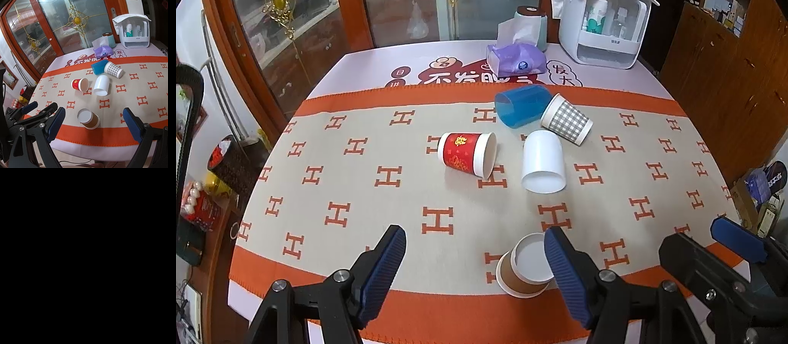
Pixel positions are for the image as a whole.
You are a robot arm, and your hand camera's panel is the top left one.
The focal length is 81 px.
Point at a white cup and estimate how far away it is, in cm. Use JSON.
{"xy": [102, 85], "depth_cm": 36.0}
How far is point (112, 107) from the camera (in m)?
0.34
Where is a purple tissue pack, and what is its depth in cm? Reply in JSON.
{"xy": [103, 52], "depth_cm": 57.2}
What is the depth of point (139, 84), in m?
0.37
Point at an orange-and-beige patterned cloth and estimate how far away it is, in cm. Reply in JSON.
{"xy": [149, 96], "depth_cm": 31.5}
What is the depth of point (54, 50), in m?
0.84
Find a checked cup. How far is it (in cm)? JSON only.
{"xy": [113, 69], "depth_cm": 40.3}
